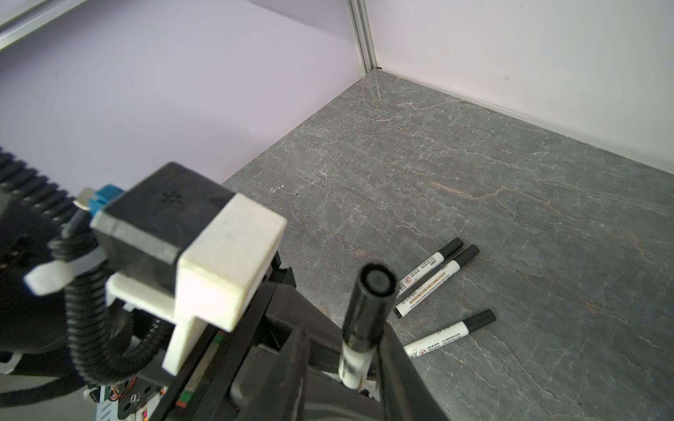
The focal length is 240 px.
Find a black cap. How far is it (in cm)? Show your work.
Position in the image: (476, 322)
Endpoints: (466, 327), (493, 313)
Size in the image = √((493 - 466)² + (327 - 313)²) = 30 px
True size ≈ 3.4 cm
Depth = focal length · true size / size in the image = 240 · 3.4 / 30 = 27.2 cm
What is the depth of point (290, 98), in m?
0.643
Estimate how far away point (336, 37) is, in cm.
63.4
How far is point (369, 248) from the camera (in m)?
0.380
